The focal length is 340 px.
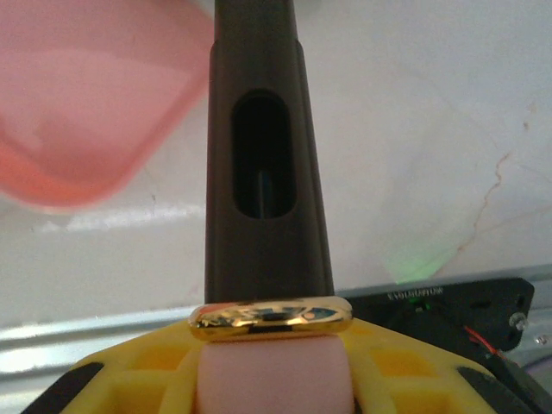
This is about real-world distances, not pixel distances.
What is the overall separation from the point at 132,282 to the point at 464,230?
23.5 centimetres

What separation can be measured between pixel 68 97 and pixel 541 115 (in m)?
0.285

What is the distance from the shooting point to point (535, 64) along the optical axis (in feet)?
0.668

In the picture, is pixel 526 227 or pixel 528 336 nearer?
pixel 526 227

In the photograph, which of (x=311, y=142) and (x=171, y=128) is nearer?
(x=311, y=142)

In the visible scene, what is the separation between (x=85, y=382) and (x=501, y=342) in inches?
13.24

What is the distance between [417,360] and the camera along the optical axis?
6.9 centimetres

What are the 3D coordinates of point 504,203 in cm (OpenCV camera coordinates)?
(16.3, -0.2, 23.9)

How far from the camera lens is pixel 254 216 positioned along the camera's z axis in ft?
0.252

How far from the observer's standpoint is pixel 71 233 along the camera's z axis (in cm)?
20.7

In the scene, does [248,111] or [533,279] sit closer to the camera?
[248,111]

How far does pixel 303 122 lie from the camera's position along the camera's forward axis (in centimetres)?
8.7

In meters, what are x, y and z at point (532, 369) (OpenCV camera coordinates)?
(0.237, 0.149, 0.309)

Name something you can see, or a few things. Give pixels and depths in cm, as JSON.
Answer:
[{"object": "dark slotted handle", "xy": [264, 172], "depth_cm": 8.3}, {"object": "dustpan", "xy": [78, 112], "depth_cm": 18.2}]

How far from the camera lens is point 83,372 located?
61 millimetres

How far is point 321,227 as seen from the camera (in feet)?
0.253

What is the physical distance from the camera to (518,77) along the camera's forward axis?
205 millimetres
